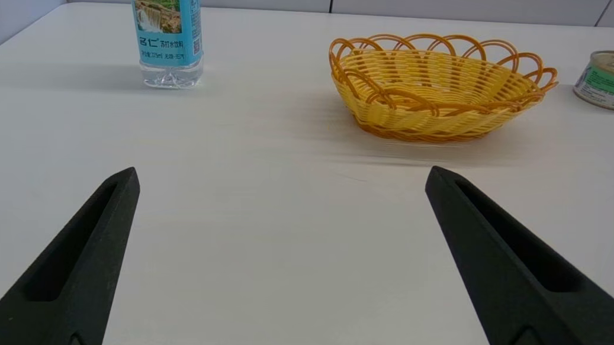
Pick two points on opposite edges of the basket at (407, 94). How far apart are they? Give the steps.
Real size ≈ 16.3 cm
Opposite edges: (337, 88), (550, 88)
Size in the image = 550 - 337 = 213 px
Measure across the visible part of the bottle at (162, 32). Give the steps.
Real size ≈ 5.8 cm
Opposite edges: (137, 34), (201, 31)
Size in the image = √((201 - 137)² + (34 - 31)²) = 64 px
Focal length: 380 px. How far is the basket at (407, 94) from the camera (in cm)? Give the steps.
Distance = focal length · real size / size in the image = 380 · 16.3 / 213 = 29.1 cm
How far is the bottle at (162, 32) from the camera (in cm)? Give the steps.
Distance = focal length · real size / size in the image = 380 · 5.8 / 64 = 34.4 cm
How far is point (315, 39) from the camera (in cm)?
50.1
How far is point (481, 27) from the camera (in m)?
0.571
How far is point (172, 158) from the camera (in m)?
0.291
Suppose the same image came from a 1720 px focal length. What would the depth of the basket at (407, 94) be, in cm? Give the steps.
Distance = focal length · real size / size in the image = 1720 · 16.3 / 213 = 131.6 cm
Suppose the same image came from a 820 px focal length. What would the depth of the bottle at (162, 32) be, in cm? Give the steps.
Distance = focal length · real size / size in the image = 820 · 5.8 / 64 = 74.3 cm
